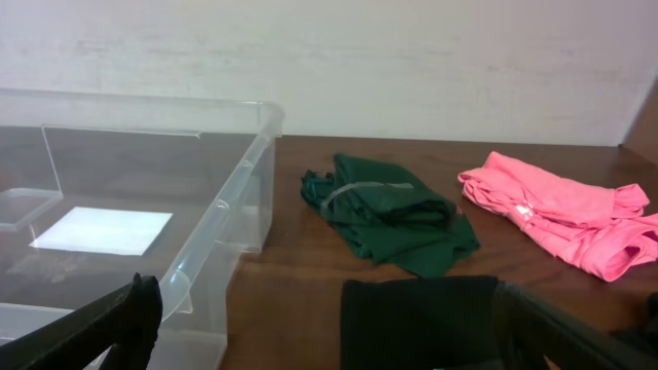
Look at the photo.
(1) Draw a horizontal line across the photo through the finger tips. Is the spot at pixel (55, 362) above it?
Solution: No.
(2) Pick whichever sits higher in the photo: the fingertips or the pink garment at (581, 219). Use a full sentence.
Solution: The pink garment at (581, 219) is higher in the photo.
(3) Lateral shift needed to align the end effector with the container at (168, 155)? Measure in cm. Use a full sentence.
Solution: Lining my fingers up with the container at (168, 155) takes a sideways move of 18 cm left.
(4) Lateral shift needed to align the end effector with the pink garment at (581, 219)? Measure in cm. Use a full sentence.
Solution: Lining my fingers up with the pink garment at (581, 219) takes a sideways move of 28 cm right.
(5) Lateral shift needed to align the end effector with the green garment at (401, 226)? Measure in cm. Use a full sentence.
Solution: Lining my fingers up with the green garment at (401, 226) takes a sideways move of 8 cm right.
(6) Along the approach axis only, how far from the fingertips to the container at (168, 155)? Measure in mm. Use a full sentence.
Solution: The approach-axis offset between the TCP and the container at (168, 155) is 285 mm.
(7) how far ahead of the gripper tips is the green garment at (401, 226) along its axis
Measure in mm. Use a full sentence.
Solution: Measured along the approach axis, the fingertips are short of the green garment at (401, 226) by 229 mm.
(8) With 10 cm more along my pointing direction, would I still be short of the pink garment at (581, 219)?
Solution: Yes
